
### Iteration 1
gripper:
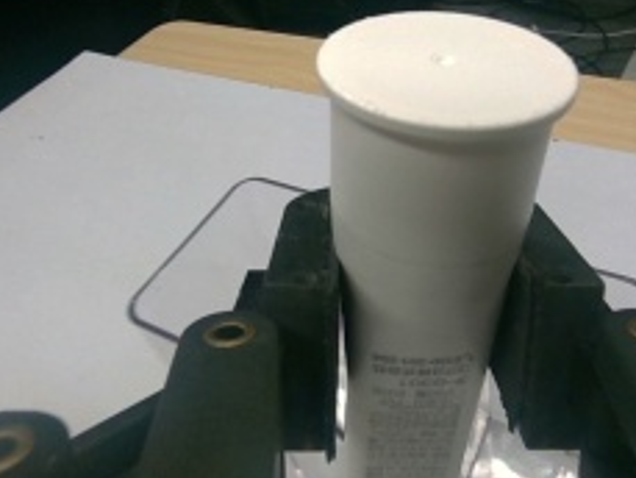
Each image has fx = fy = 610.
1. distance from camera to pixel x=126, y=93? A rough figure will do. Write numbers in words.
Forty-six centimetres.
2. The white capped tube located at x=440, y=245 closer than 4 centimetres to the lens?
Nope.
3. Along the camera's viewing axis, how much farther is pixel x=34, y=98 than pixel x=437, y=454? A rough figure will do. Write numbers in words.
Thirty-eight centimetres.

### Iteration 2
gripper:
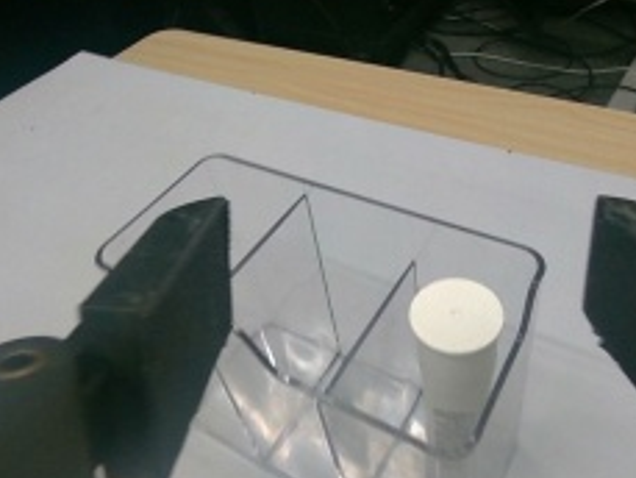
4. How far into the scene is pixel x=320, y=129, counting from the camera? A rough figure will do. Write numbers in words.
Forty centimetres.
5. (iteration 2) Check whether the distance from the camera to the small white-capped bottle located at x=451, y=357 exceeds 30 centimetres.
Nope.
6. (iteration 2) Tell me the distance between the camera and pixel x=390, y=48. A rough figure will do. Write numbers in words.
One hundred fifty-six centimetres.
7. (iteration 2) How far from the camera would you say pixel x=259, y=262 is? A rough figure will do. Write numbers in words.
Twenty-two centimetres.
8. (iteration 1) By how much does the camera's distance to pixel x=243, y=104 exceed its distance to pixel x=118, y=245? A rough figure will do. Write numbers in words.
Seven centimetres.
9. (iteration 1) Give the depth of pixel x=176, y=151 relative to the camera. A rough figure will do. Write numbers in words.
Thirty-nine centimetres.
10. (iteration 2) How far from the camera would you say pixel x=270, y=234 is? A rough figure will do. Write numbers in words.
Twenty-one centimetres.
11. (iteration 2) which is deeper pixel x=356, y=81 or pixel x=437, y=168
Pixel x=356, y=81.
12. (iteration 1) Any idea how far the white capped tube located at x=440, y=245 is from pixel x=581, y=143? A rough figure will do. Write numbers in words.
Thirty-two centimetres.
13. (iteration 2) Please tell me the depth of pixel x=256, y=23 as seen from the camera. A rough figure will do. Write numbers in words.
One hundred fifty-three centimetres.
